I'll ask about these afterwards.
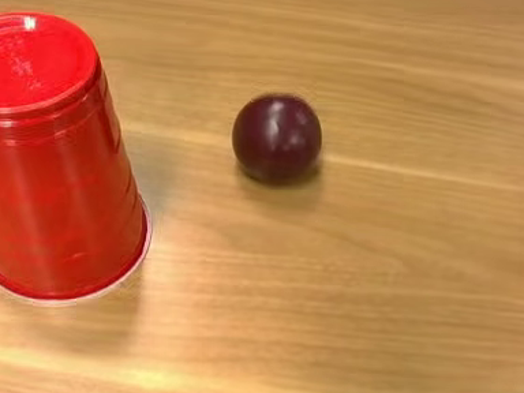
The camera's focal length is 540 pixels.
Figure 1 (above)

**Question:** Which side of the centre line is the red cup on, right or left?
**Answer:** Left

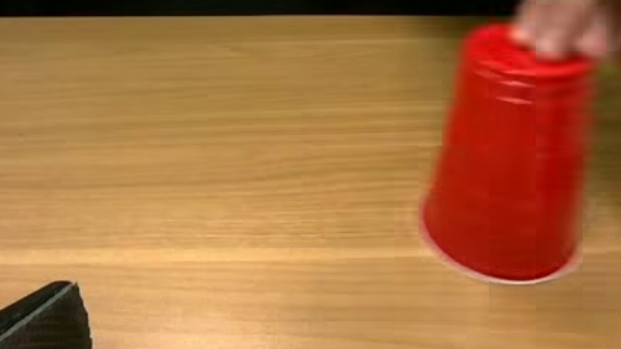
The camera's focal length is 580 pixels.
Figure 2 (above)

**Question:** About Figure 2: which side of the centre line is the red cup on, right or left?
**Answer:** Right

